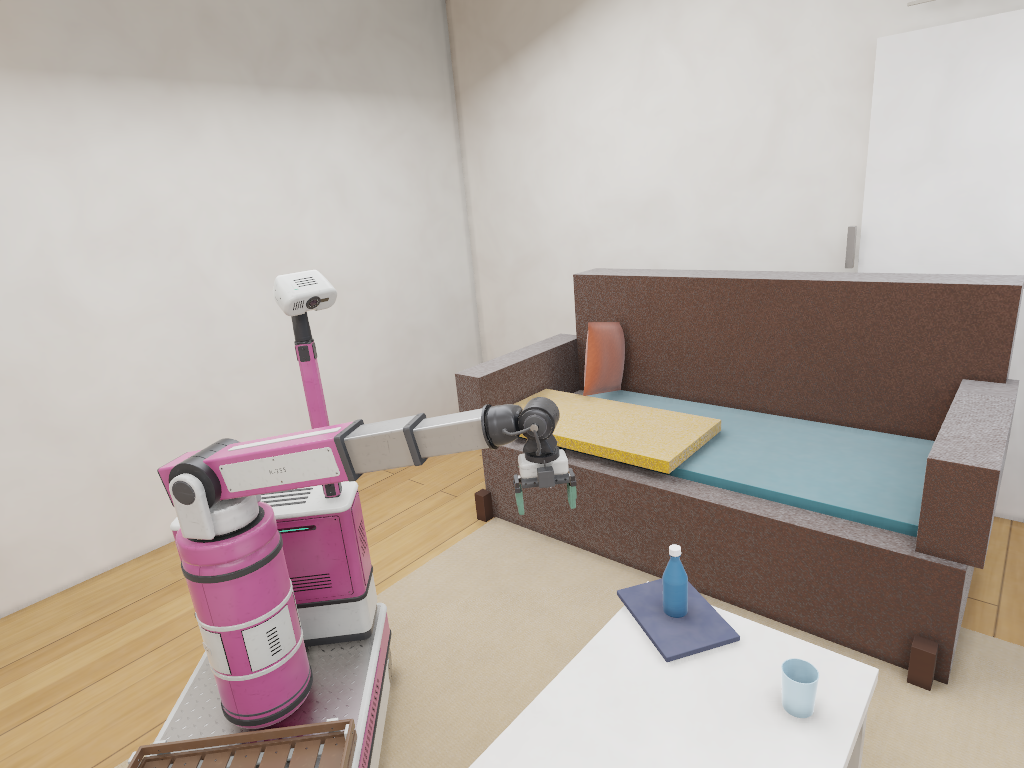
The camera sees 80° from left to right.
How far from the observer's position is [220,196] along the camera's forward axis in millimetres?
2953

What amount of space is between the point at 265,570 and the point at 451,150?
10.663ft

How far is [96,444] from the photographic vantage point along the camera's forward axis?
8.851 feet

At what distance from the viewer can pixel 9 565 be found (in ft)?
8.263

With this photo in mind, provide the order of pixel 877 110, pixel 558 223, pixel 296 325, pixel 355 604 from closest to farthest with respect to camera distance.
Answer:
1. pixel 296 325
2. pixel 355 604
3. pixel 877 110
4. pixel 558 223

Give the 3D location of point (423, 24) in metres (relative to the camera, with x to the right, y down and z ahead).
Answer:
(-0.540, -2.192, 3.715)

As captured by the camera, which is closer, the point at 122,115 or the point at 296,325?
the point at 296,325

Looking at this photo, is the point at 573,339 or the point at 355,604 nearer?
the point at 355,604

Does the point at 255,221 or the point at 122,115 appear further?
the point at 255,221

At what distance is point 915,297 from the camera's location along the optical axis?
2266 mm

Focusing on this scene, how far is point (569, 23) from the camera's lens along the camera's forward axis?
331.9 centimetres

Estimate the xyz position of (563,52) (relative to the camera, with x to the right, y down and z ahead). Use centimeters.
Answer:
(28.7, -184.5, 339.1)

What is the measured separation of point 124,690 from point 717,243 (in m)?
3.143

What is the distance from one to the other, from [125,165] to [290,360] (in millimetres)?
1175

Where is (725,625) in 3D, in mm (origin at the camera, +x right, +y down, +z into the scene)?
(506, 572, 1443)

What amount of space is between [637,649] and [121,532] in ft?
8.302

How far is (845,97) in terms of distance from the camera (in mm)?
2599

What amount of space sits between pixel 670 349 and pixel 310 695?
2.140m

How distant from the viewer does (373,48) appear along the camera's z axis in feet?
11.409

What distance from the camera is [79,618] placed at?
8.119 feet

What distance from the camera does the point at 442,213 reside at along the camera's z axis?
4035 millimetres

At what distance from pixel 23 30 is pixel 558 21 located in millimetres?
2447

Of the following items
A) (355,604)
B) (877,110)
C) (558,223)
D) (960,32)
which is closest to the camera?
(355,604)
